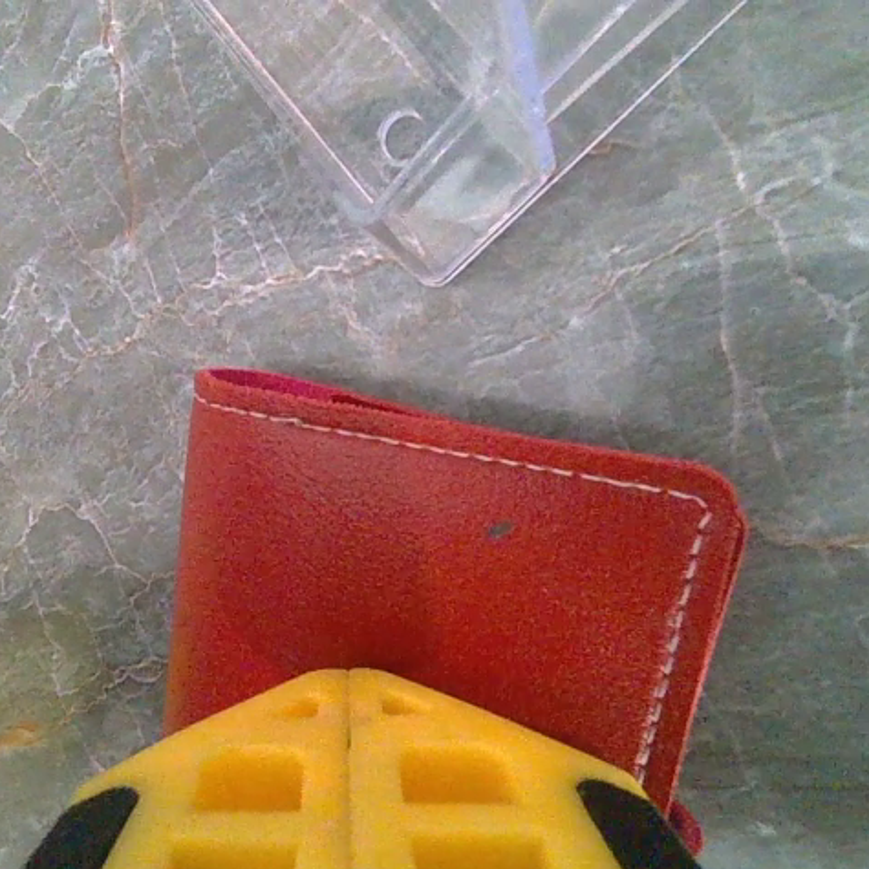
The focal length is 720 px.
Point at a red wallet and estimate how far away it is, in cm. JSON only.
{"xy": [544, 580], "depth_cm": 8.5}
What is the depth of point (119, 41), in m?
0.124
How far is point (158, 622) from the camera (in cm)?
13.4
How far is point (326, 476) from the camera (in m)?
0.092
